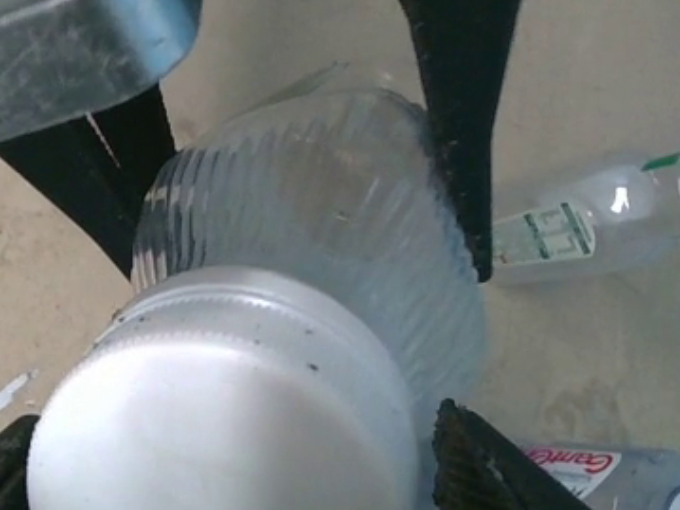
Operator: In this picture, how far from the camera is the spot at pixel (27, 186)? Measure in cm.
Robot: roughly 33.3 cm
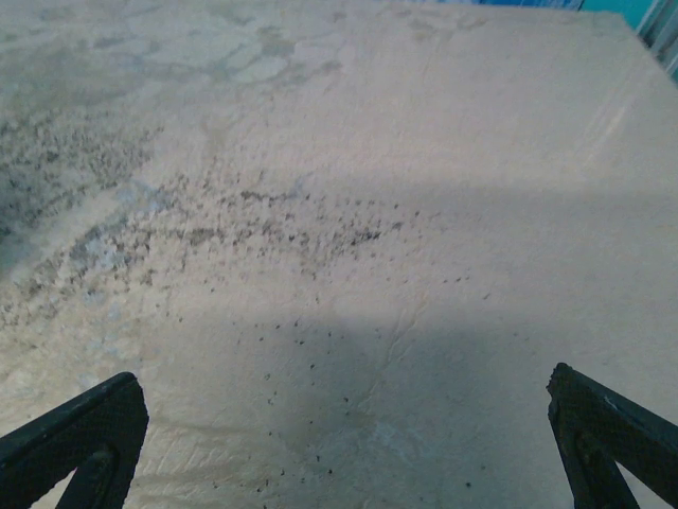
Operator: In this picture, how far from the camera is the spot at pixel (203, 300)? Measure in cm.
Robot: roughly 18.7 cm
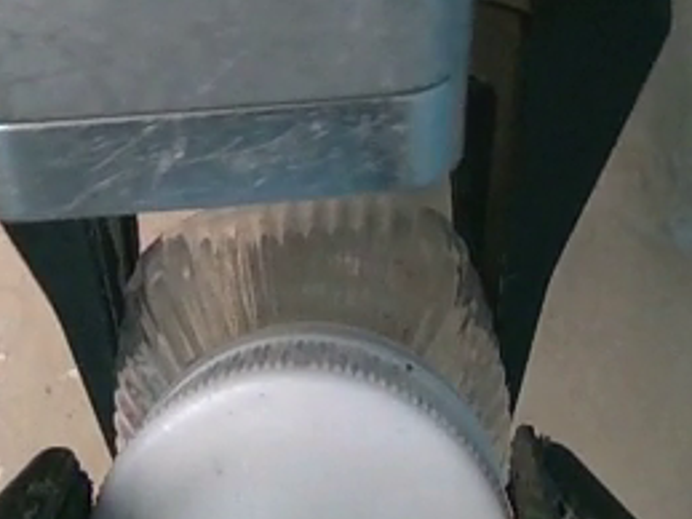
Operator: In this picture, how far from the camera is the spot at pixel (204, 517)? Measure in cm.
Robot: roughly 9.3 cm
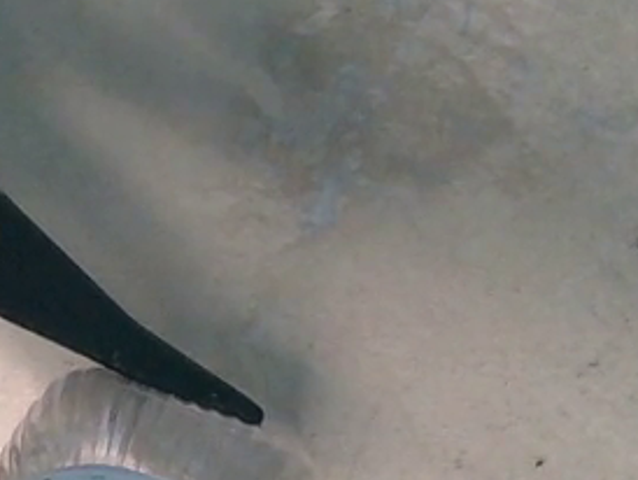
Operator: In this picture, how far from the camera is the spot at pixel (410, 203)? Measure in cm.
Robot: roughly 30.9 cm
